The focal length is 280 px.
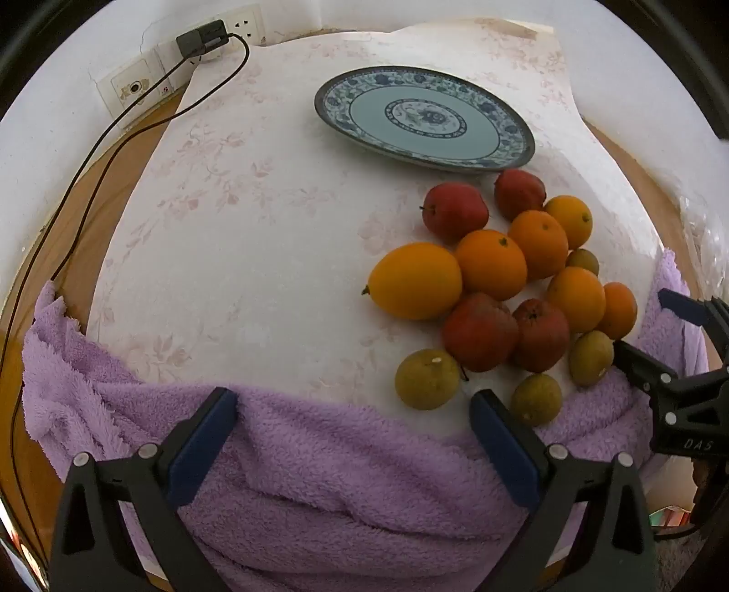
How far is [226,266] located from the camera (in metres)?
0.135

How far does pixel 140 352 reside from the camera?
0.119 m

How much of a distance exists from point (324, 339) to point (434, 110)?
0.210 meters

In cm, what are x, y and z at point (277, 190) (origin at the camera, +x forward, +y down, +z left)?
(15.3, -7.3, 4.6)

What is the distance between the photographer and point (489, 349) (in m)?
0.095

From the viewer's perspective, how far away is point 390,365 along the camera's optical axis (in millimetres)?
117

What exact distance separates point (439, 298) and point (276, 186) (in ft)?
0.389

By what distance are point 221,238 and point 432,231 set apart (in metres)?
0.115

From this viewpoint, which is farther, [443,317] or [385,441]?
[443,317]

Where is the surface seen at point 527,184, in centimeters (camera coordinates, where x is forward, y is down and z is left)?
(12.3, -7.1, -9.8)

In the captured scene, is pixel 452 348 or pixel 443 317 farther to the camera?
pixel 443 317

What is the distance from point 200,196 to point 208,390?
127 millimetres

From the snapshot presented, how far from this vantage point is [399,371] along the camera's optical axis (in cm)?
10.1

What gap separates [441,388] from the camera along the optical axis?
0.095 meters

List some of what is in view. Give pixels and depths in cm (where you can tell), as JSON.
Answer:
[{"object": "purple towel", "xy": [318, 456], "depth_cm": 9.0}, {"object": "black charger", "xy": [202, 36]}, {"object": "blue patterned plate", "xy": [423, 117], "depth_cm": 17.9}]

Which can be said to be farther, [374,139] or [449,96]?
[449,96]

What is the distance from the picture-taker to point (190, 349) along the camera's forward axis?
0.393 ft

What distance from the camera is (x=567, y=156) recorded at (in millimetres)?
181
